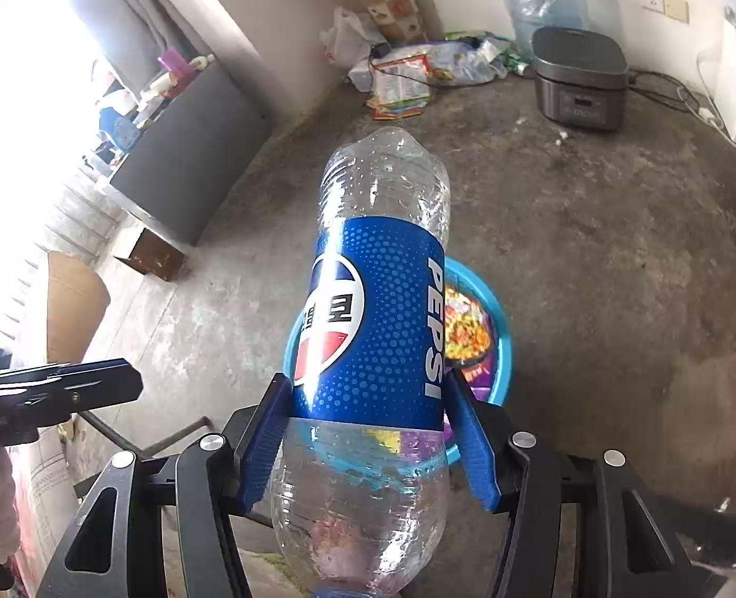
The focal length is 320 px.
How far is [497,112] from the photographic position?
686 millimetres

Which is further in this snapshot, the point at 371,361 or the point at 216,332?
the point at 216,332

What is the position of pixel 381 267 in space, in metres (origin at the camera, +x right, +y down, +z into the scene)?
(0.005, -0.012, 0.121)

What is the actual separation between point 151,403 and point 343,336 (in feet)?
3.20

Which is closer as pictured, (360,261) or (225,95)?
(360,261)

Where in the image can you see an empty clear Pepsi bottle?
(376,322)

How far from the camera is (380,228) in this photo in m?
0.13

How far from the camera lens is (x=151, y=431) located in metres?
0.73

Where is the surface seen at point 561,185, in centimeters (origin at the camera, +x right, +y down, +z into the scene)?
(39.5, -23.3, 54.0)

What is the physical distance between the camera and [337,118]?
0.95m

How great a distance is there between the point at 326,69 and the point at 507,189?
0.89 m

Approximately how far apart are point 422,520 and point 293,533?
0.145 feet

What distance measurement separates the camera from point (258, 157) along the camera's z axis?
1057 millimetres

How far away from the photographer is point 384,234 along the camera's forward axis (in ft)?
0.42

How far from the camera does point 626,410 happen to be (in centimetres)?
34.9

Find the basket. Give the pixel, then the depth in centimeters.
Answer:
(504,343), 28.7 centimeters

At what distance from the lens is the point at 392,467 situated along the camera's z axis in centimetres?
9.2

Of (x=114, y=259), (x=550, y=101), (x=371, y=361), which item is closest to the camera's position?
(x=371, y=361)

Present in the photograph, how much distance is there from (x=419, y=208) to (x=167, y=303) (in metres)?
1.05
